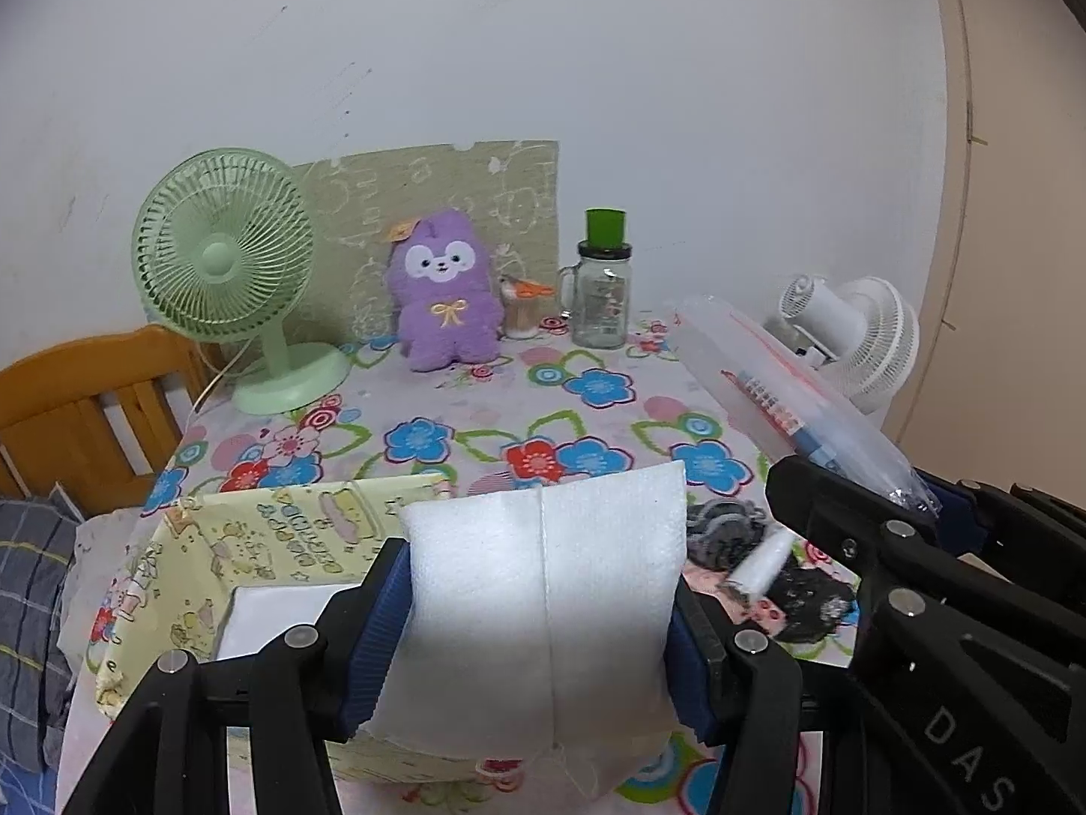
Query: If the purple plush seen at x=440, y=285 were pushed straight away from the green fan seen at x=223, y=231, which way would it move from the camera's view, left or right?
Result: right
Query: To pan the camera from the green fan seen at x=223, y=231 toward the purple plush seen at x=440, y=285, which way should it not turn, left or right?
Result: left
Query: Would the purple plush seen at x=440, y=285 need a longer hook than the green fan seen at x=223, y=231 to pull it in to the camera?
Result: yes
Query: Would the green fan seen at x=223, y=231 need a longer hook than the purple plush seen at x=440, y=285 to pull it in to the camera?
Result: no
